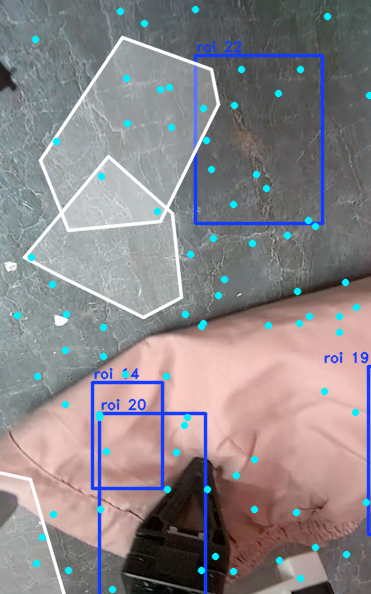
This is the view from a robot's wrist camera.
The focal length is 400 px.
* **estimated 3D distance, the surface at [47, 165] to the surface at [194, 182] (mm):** 82
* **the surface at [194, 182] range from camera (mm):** 254
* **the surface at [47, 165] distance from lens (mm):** 238
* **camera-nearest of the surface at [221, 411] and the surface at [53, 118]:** surface at [53, 118]
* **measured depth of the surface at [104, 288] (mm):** 280
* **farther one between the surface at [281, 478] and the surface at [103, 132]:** surface at [281, 478]
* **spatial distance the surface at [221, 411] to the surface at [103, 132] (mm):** 213
